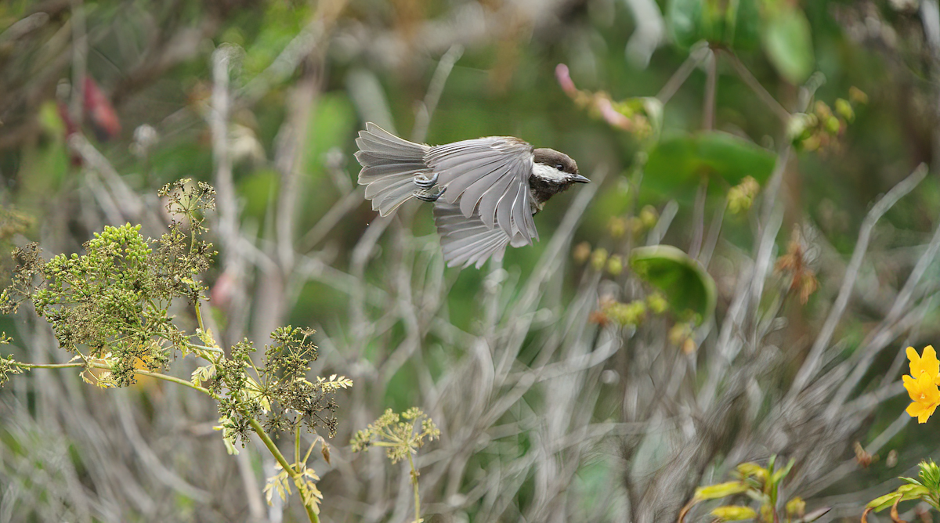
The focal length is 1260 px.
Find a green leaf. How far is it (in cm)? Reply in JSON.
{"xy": [705, 160], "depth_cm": 83.3}
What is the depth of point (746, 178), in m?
0.839
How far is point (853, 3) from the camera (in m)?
1.130
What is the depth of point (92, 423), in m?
0.856
